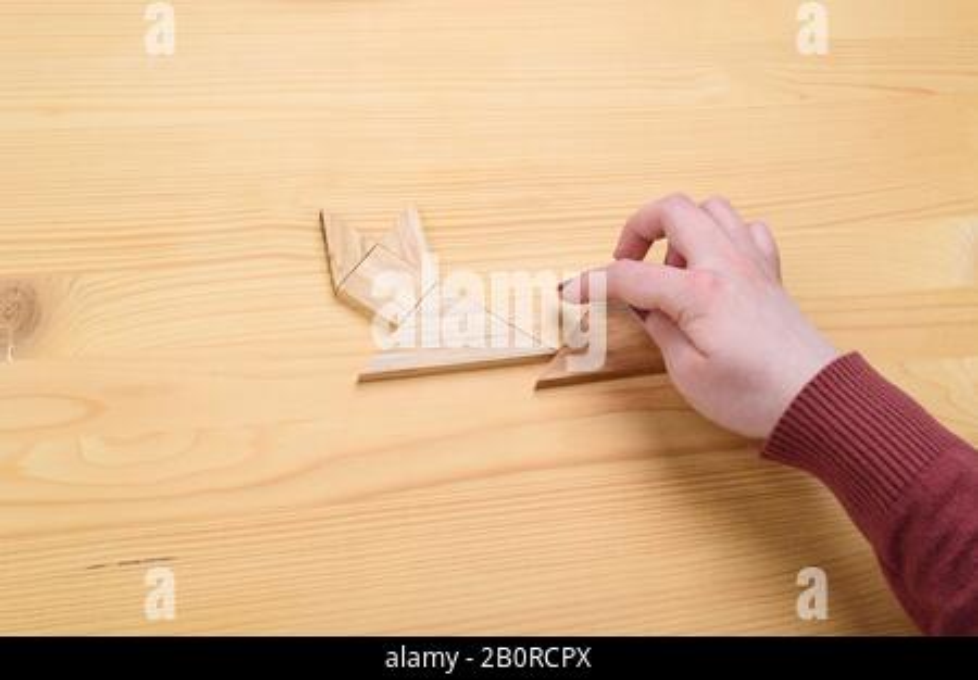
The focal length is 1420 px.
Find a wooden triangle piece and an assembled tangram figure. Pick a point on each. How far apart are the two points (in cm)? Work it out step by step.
Wooden triangle piece: pixel (453, 342), depth ≈ 75.3 cm
Assembled tangram figure: pixel (437, 309), depth ≈ 76.2 cm
Offset across the image ≈ 1.9 cm
Depth offset = 76.2 − 75.3 = 0.9 cm
Straight-line distance = √(offset across the image² + depth offset²) = √(1.9² + 0.9²) = 2.1 cm
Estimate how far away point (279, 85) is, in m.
0.810
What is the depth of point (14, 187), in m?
0.776
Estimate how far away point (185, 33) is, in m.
0.818
